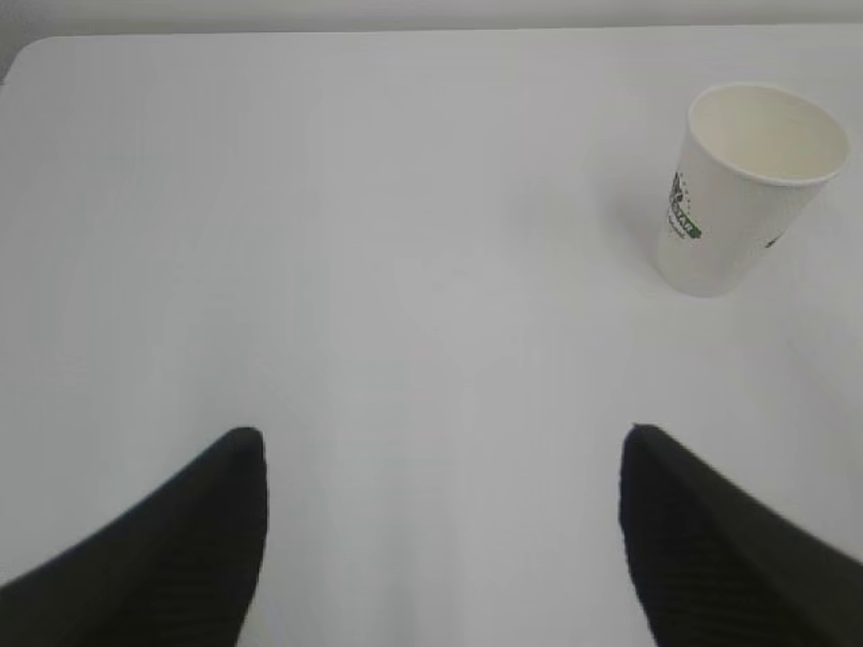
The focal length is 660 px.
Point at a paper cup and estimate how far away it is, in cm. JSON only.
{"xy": [745, 189], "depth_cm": 35.6}
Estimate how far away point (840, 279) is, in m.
0.456
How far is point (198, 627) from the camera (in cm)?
8.3
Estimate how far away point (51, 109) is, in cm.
54.0
